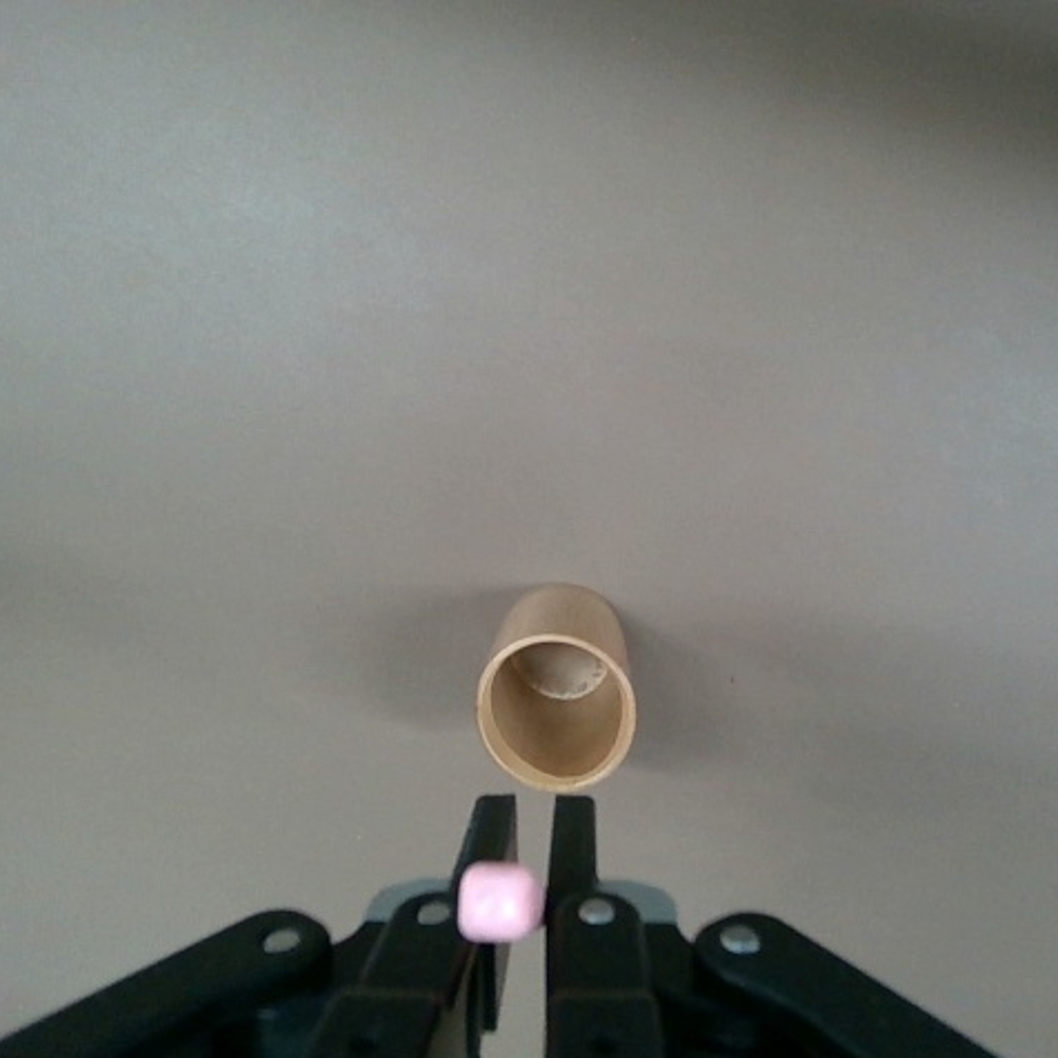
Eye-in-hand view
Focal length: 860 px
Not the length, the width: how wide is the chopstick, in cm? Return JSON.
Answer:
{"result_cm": 1.2}
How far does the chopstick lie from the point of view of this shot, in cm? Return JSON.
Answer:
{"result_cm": 12.0}
